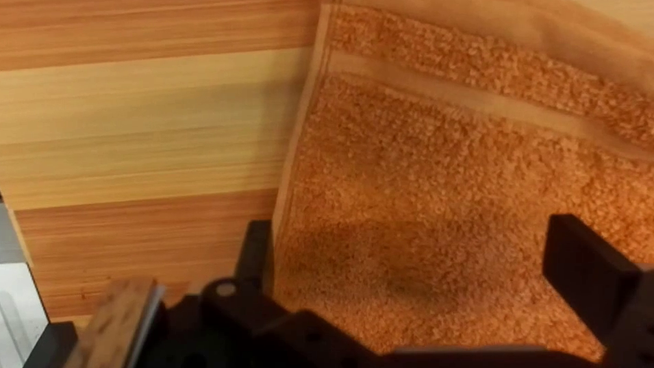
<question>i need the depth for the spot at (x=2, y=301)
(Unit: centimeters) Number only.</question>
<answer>24.0</answer>
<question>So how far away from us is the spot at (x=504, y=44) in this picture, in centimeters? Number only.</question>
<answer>18.5</answer>
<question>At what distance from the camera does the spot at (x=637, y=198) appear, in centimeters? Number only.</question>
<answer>20.9</answer>
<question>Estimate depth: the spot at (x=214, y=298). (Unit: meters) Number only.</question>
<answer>0.110</answer>
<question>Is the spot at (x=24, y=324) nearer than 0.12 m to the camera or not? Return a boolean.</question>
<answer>false</answer>
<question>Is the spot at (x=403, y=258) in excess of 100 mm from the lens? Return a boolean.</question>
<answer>true</answer>
